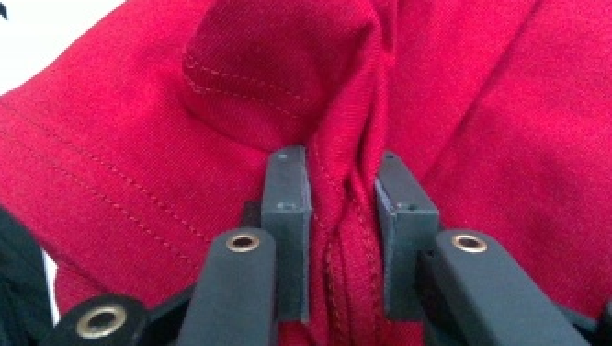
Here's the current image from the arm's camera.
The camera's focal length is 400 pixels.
**Question:** Let me check the distance from point (x=500, y=186) to point (x=166, y=35). I need it in mm. Digits only.
**Answer:** 114

**Question:** Let me check the distance from point (x=498, y=183) to point (x=329, y=208). I need it in mm. Digits only.
**Answer:** 62

**Question:** Let me check the distance from point (x=199, y=151) to point (x=320, y=65). I need it in mm. Digits only.
**Answer:** 40

**Question:** Camera-to-point (x=320, y=65) range? I need it in mm. Digits only.
**Answer:** 97

**Question:** Distance from camera: which is greater, point (x=498, y=183) or point (x=329, y=208)?
**Answer:** point (x=498, y=183)

